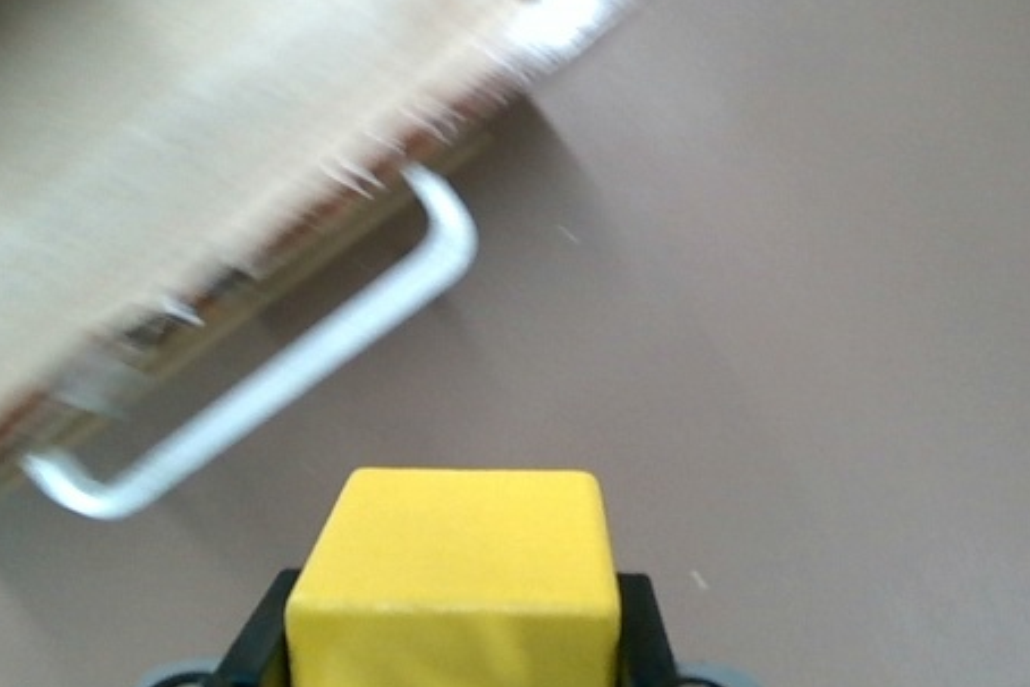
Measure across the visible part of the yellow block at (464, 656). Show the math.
Physical span ≈ 4.8 cm
Opposite edges: (291, 656), (615, 656)
Span in pixels = 615 - 291 = 324 px
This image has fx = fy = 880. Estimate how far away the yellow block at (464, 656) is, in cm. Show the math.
Depth = focal length * physical span / span in pixels = 880 * 4.8 / 324 = 13.0 cm
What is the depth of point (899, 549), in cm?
45.4
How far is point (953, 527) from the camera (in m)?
0.454
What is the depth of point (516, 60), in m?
0.246
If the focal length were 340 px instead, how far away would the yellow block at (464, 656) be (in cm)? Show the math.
Depth = focal length * physical span / span in pixels = 340 * 4.8 / 324 = 5.0 cm
